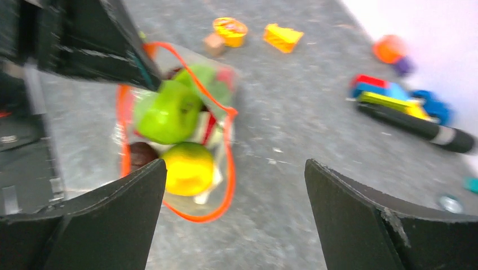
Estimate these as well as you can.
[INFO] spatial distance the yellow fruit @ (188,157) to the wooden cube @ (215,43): 28.2 cm
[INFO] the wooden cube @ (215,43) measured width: 4.3 cm
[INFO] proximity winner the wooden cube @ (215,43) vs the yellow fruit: the yellow fruit
